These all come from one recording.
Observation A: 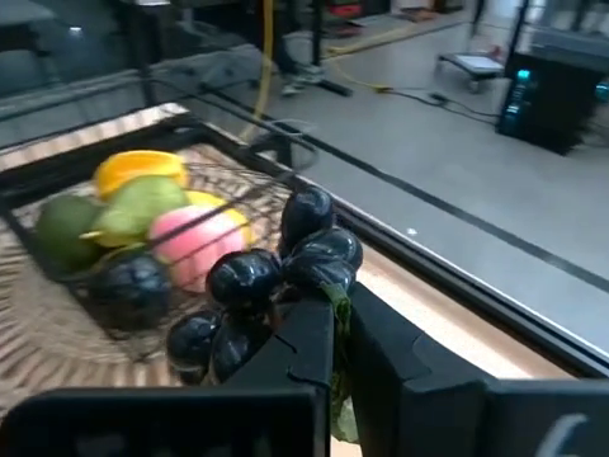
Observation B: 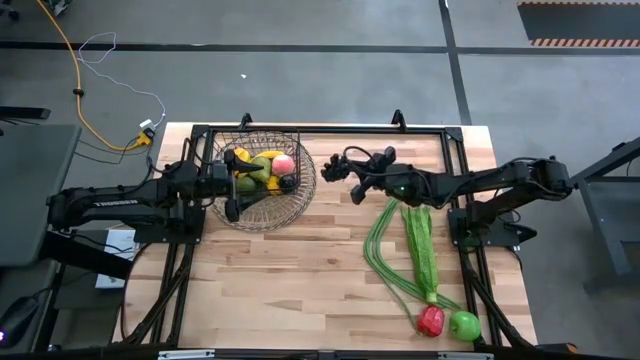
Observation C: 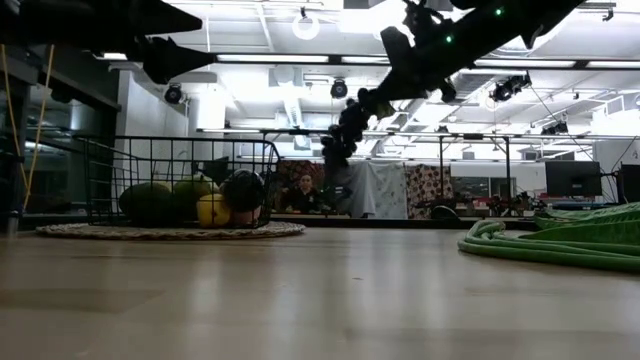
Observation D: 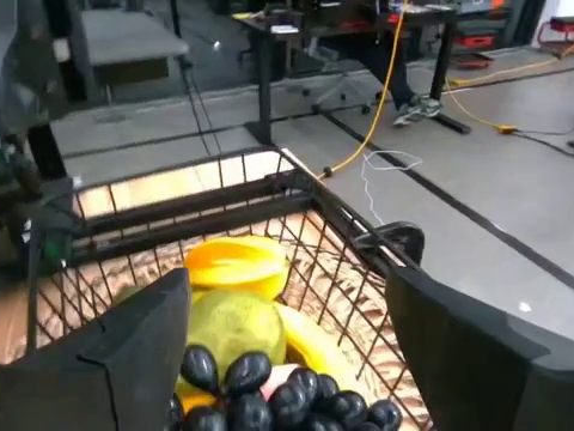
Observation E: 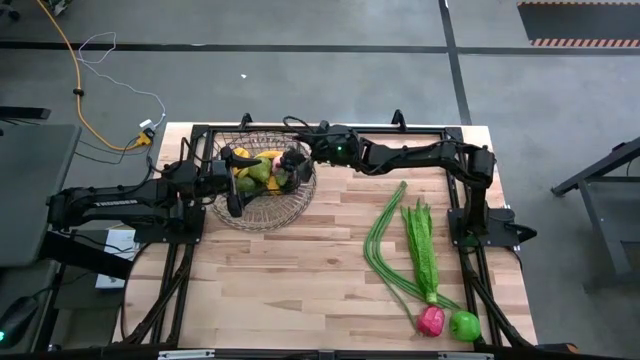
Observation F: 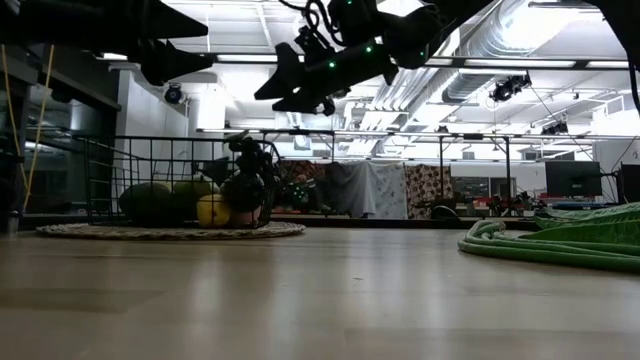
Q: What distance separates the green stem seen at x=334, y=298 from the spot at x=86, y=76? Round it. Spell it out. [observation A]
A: Three hundred seventy-eight centimetres.
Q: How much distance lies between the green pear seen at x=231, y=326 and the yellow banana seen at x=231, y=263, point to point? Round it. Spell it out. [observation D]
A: Nine centimetres.
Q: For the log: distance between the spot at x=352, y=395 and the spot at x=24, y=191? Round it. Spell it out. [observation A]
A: Fifty-five centimetres.
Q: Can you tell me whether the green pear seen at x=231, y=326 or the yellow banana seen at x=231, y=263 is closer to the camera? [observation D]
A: The green pear.
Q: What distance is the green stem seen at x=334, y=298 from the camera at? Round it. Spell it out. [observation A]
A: Nine centimetres.
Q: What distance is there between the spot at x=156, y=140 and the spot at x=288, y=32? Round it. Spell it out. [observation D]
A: One hundred twenty-one centimetres.
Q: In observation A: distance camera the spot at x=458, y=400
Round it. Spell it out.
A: Four centimetres.
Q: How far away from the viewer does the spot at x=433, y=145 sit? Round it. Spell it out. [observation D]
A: Two hundred sixty-eight centimetres.
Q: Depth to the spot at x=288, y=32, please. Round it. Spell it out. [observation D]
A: Two hundred one centimetres.
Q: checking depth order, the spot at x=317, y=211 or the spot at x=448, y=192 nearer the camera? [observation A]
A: The spot at x=317, y=211.
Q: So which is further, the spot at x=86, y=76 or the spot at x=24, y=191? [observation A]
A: The spot at x=86, y=76.
